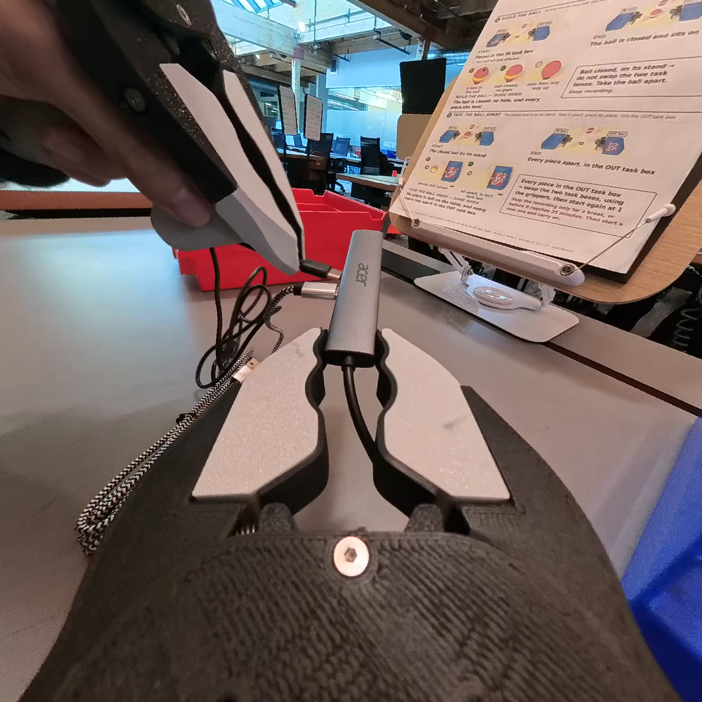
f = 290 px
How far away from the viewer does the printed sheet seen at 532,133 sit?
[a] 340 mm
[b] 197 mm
a
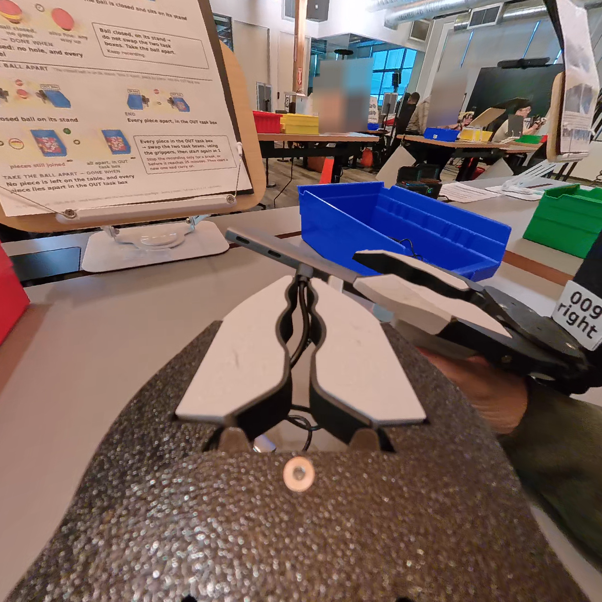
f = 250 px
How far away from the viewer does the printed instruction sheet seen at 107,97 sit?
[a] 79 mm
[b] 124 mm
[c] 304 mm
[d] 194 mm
c
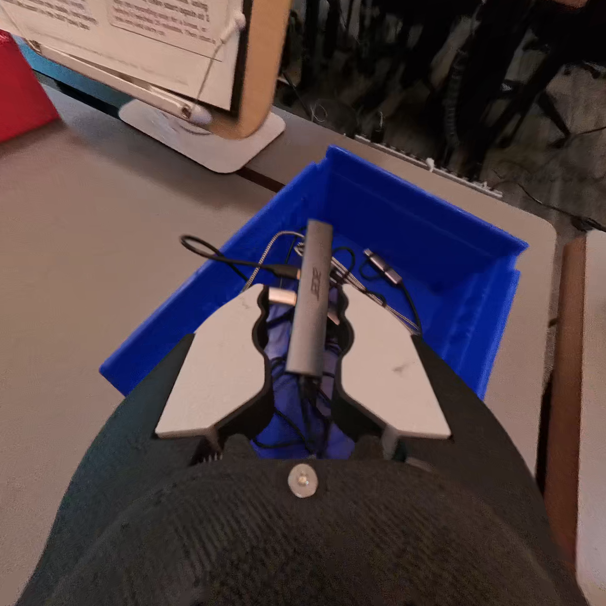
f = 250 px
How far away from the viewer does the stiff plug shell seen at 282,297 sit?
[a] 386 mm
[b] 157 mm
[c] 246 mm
b
